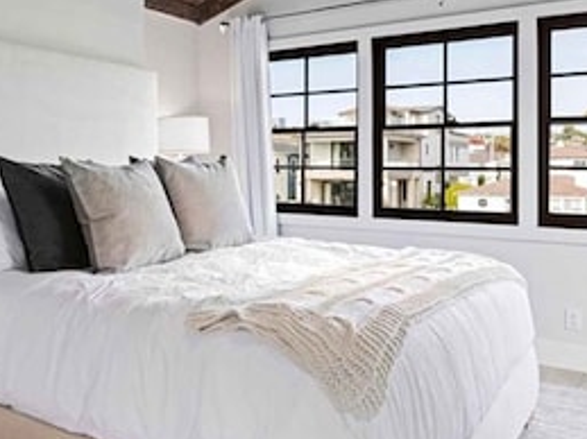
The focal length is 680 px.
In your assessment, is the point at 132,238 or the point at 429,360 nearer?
the point at 429,360

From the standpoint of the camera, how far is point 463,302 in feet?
7.50

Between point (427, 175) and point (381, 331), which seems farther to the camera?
point (427, 175)

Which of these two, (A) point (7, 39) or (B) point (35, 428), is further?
(A) point (7, 39)

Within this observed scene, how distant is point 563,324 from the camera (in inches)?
163

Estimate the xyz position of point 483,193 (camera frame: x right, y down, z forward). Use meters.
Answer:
(1.15, -0.17, 4.41)

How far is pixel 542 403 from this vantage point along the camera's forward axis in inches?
138

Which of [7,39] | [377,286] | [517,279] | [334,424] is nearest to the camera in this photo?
[334,424]

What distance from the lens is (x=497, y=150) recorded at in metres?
4.35

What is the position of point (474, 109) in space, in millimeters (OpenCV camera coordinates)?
(1105, -697, 4403)

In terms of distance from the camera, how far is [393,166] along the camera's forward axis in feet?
15.4

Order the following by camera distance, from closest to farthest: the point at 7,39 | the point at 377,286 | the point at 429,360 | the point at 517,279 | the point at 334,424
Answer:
the point at 334,424 → the point at 429,360 → the point at 377,286 → the point at 517,279 → the point at 7,39

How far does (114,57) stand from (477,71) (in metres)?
2.29

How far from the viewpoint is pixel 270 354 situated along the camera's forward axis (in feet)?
5.58

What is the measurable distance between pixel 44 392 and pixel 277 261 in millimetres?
1165

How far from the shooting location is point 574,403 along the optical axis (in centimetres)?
352

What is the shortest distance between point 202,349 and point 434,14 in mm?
3279

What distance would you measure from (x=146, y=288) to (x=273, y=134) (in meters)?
3.05

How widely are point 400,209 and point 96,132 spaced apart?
206 cm

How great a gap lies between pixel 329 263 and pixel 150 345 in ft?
3.83

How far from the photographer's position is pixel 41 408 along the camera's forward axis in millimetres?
2101

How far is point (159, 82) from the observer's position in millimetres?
4997

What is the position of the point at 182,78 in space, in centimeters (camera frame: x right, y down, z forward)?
(-89, -112, 521)
